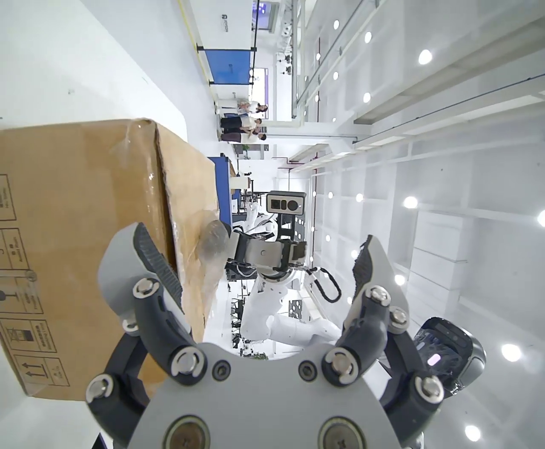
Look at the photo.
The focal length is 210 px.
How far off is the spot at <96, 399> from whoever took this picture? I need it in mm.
About 59 mm.
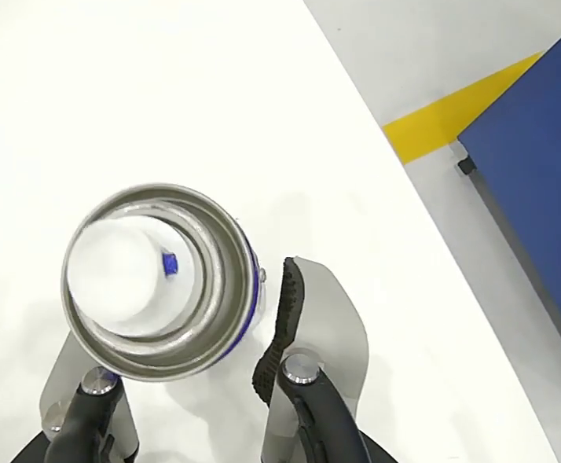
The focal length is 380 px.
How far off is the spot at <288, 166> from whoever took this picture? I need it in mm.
About 178 mm.
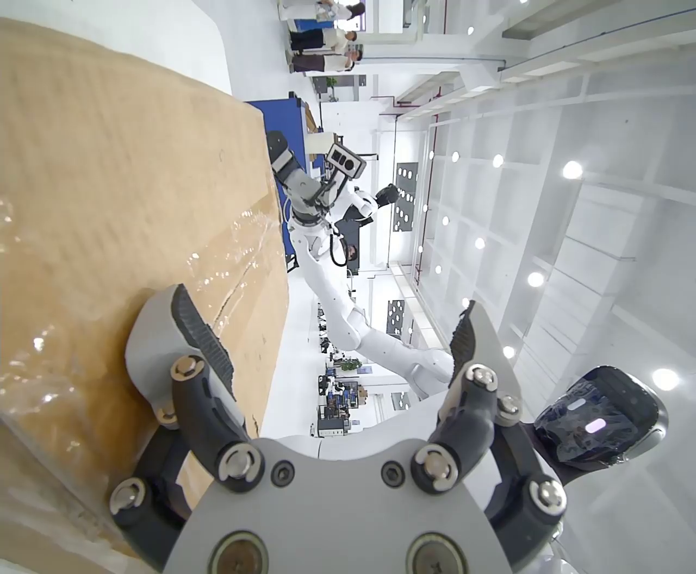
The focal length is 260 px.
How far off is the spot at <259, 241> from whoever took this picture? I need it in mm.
About 242 mm.
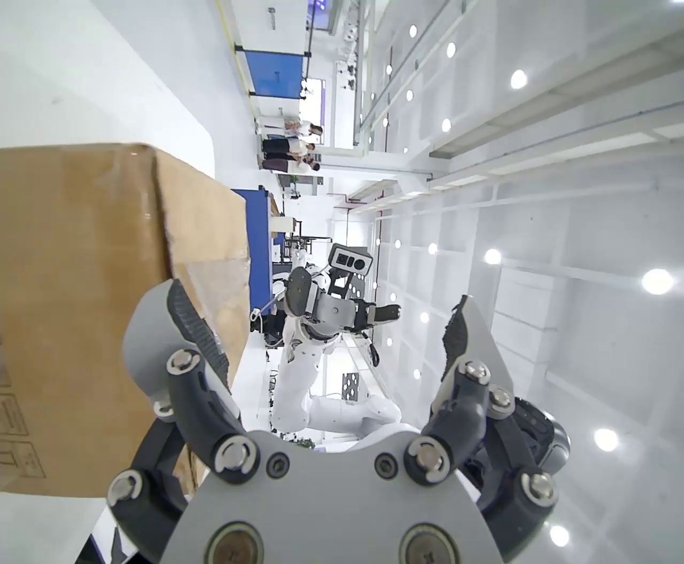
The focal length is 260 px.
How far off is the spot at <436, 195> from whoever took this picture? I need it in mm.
About 6247 mm.
